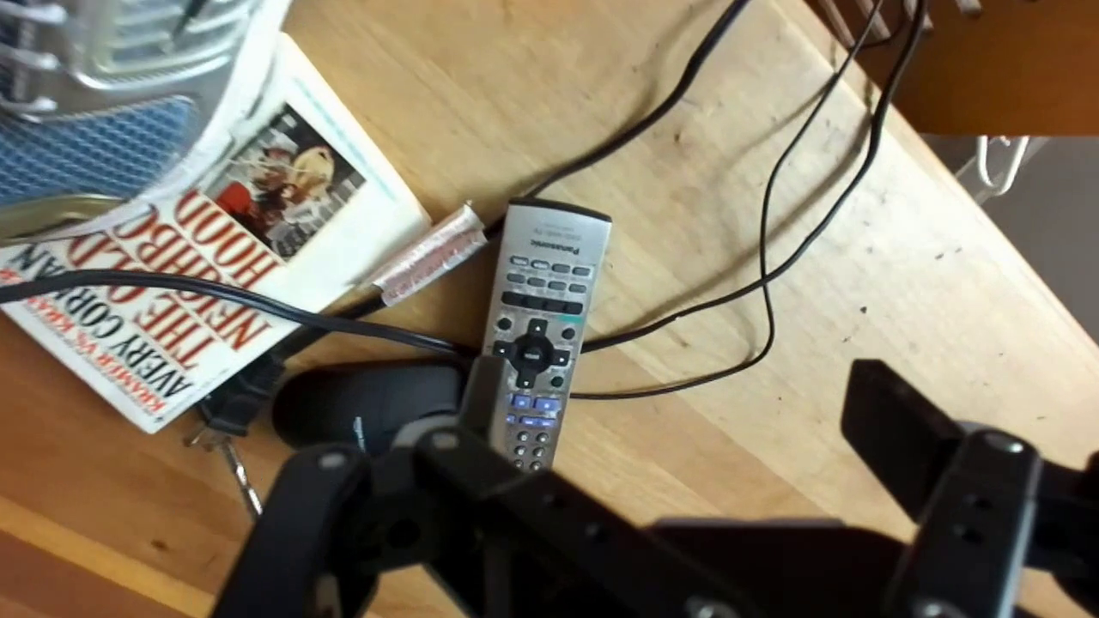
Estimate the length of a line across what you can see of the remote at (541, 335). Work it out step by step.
Real size ~ 4.8 cm
Edge pixels: (488, 322), (580, 345)
Size in the image = sqrt((580 - 488)**2 + (345 - 322)**2) = 95 px
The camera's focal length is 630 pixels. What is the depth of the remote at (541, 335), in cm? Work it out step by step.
Depth = focal length * real size / size in the image = 630 * 4.8 / 95 = 31.8 cm
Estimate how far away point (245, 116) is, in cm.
26.7
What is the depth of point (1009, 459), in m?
0.109
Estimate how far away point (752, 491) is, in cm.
40.4
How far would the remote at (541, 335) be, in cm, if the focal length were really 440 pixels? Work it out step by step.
Depth = focal length * real size / size in the image = 440 * 4.8 / 95 = 22.2 cm
